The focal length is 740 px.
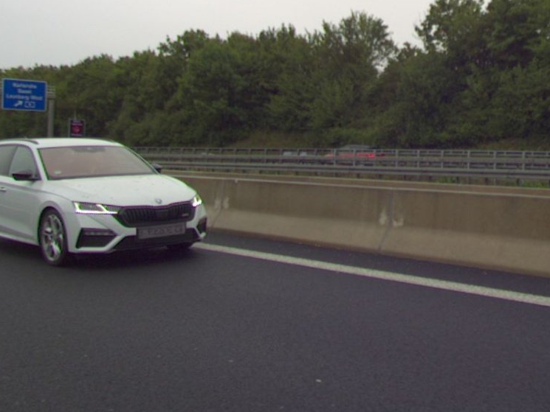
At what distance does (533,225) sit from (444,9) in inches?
2170

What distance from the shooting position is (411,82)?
54.0 meters

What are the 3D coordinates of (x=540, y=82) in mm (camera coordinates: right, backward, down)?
(17423, -46140, -7800)

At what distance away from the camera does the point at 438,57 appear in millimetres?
57609

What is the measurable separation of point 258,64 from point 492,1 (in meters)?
27.3

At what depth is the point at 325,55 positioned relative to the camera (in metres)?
66.5

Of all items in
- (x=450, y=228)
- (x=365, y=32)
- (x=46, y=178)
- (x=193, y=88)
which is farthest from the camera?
(x=193, y=88)

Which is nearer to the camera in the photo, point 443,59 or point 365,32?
point 443,59

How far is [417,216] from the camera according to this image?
8.76 metres

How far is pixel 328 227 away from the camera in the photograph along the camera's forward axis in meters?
9.84

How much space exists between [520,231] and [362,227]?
7.73ft

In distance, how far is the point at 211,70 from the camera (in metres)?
71.3

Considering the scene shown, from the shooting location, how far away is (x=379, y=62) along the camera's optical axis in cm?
6673

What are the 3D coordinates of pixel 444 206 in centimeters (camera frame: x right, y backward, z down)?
(198, -849, 2)

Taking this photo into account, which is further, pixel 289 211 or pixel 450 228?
pixel 289 211

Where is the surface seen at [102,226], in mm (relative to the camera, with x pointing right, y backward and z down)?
(-2134, -9968, 231)

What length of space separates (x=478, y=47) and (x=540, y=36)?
7.75 m

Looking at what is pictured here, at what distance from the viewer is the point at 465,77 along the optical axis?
180ft

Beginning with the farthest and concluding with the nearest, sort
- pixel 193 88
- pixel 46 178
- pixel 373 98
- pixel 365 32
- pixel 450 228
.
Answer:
pixel 193 88
pixel 365 32
pixel 373 98
pixel 46 178
pixel 450 228

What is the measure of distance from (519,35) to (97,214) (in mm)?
47298

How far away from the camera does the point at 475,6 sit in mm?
58763

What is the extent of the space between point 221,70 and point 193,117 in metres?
6.08

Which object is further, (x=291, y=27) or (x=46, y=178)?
(x=291, y=27)
